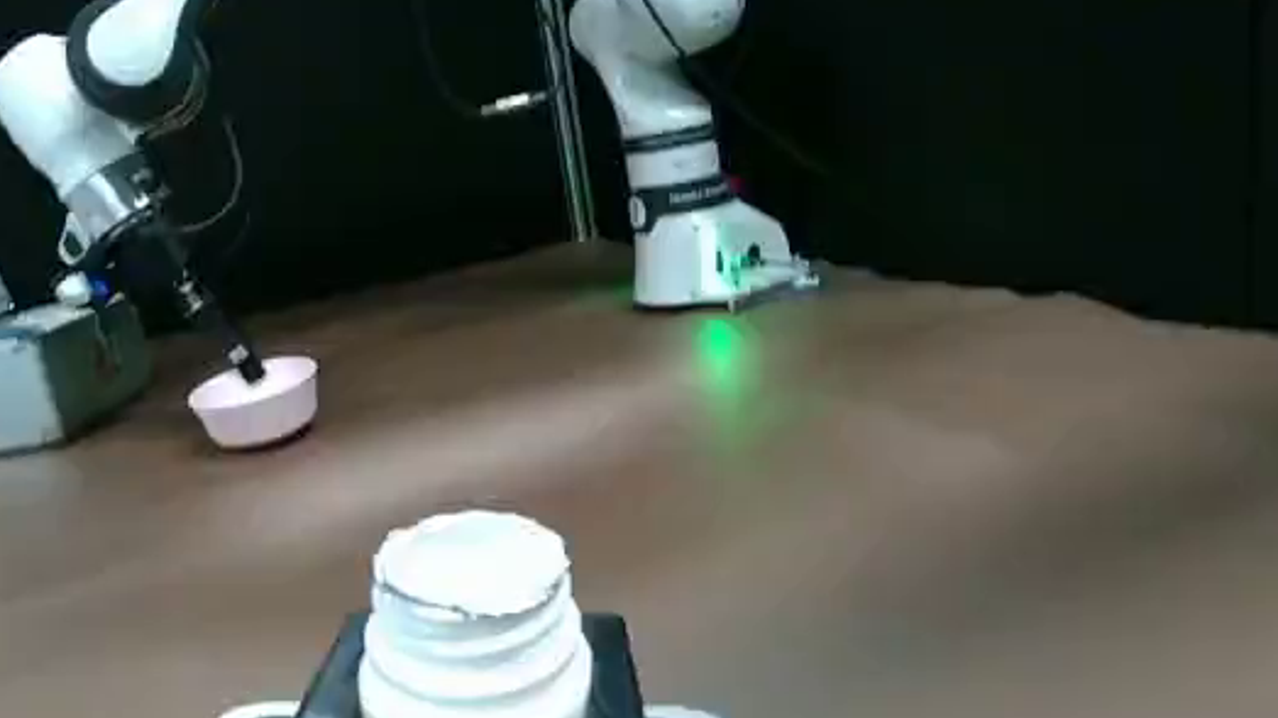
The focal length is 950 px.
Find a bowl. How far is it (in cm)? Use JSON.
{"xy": [245, 413], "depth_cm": 86.1}
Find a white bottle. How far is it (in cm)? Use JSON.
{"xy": [477, 663], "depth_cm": 12.2}
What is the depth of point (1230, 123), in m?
0.730
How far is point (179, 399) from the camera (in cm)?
111.6
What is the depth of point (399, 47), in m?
1.650
